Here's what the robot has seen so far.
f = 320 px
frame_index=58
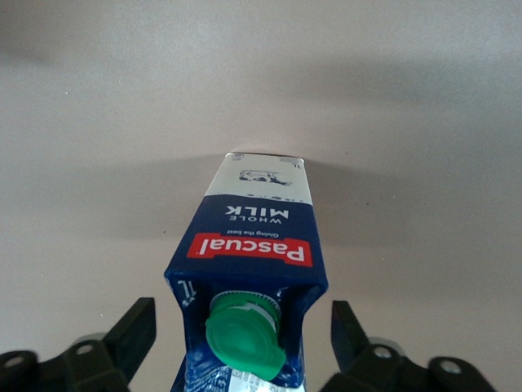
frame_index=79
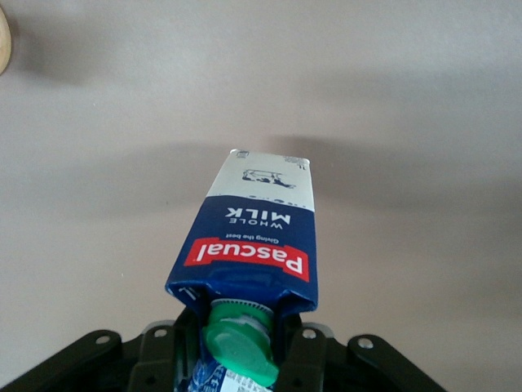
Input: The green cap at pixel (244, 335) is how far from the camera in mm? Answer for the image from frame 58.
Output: About 124 millimeters.
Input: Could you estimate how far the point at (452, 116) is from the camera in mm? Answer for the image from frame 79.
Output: About 407 millimeters.
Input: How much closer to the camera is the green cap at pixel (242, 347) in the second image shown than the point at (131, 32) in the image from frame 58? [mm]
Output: 136 millimeters.
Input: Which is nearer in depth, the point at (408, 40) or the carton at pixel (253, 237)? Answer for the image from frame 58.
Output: The carton at pixel (253, 237).
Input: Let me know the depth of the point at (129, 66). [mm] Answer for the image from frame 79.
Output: About 393 millimeters.
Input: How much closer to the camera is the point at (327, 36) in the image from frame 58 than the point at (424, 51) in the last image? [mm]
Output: 118 millimeters.
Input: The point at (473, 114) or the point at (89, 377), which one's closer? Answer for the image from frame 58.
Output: The point at (89, 377).
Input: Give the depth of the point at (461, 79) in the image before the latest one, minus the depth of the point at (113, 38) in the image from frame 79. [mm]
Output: -111 millimeters.
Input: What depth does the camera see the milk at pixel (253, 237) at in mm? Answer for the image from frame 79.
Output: About 157 millimeters.
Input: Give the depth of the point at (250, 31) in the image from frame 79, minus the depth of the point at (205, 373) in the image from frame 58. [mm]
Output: 235 millimeters.
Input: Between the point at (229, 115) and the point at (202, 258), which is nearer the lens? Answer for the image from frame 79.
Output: The point at (202, 258).
